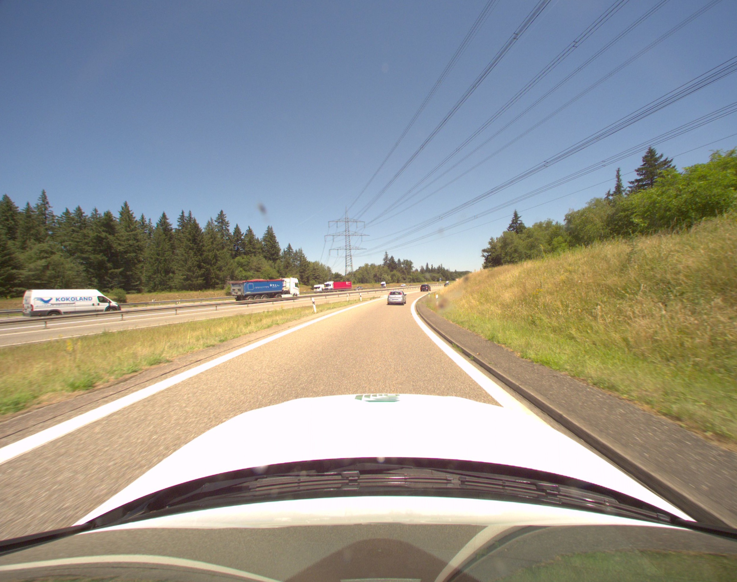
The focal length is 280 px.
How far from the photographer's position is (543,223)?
69251 mm

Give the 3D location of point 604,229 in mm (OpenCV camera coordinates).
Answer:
(40982, -10456, 49064)

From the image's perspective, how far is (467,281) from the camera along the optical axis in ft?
115

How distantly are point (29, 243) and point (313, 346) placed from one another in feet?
370

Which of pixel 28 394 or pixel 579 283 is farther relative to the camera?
pixel 579 283

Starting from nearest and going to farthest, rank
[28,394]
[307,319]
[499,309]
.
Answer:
[28,394], [499,309], [307,319]

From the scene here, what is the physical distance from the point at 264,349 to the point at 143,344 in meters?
4.14

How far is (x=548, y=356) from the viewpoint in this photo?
518 cm

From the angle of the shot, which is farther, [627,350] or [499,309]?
[499,309]

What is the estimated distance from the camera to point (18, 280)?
64565 millimetres

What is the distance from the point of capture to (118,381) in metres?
4.88

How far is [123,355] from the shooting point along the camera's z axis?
6565 mm

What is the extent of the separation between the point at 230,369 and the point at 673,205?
19.1 meters

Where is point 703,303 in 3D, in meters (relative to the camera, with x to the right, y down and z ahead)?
(6.66, 0.29, 5.56)

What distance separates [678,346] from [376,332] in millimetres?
7741

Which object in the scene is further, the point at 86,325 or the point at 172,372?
the point at 86,325

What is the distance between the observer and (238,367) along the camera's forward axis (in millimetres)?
5622

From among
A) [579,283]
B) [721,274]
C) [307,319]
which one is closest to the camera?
[721,274]

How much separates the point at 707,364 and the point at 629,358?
0.87 metres

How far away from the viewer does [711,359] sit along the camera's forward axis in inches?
167

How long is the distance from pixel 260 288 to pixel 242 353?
120 ft

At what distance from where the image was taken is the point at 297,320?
1434 cm

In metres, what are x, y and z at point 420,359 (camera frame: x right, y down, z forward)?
(1.09, 1.59, 6.37)
